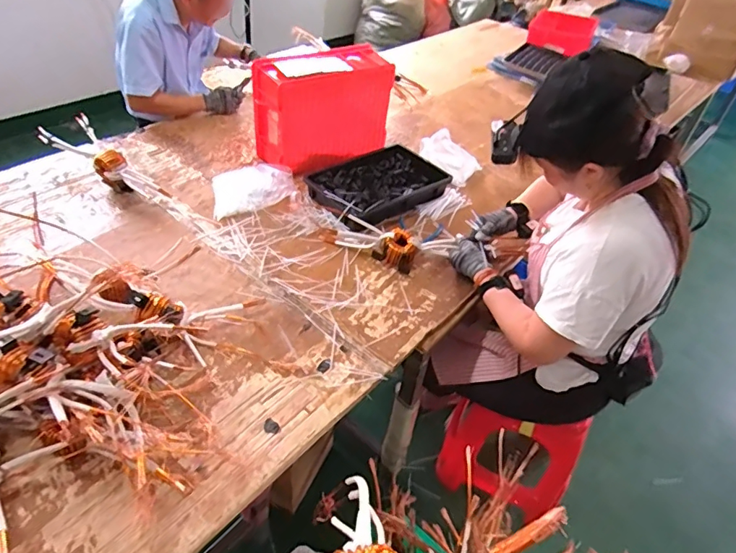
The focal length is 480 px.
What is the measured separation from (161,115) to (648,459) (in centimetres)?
202.2

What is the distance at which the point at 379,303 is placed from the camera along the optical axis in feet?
3.559

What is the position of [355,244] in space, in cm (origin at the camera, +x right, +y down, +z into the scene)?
(-3.2, -8.0, 120.9)

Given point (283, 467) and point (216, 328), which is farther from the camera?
point (216, 328)

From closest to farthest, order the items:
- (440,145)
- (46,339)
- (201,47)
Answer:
(46,339) → (440,145) → (201,47)

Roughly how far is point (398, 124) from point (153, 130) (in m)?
0.834

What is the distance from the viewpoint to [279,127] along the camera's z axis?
1322 mm

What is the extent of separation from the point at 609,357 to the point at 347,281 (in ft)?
1.952

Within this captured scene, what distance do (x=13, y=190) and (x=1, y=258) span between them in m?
0.352

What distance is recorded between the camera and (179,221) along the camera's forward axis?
1247 mm

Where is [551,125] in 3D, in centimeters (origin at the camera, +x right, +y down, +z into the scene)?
(31.0, -25.5, 81.8)

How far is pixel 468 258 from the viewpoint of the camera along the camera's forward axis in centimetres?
112.9

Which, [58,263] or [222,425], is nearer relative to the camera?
[222,425]

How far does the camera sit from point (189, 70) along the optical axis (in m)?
1.676

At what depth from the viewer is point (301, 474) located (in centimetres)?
135.3

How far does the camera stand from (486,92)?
202.5 cm

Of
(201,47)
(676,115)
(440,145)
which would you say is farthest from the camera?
(676,115)

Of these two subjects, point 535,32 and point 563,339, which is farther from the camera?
point 535,32

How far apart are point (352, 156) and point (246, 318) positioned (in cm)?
68.2

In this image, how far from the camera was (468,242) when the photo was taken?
114.9cm

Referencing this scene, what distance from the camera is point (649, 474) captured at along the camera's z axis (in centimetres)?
160.4

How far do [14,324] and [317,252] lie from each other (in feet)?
2.052

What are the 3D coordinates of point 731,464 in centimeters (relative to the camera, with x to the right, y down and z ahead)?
(120.9, 62.4, 160.9)
